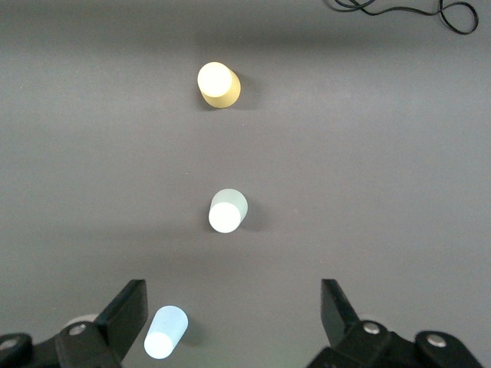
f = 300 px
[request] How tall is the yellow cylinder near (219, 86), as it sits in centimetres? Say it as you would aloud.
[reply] nine centimetres
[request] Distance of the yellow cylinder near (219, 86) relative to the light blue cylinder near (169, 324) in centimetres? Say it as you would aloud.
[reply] forty-eight centimetres
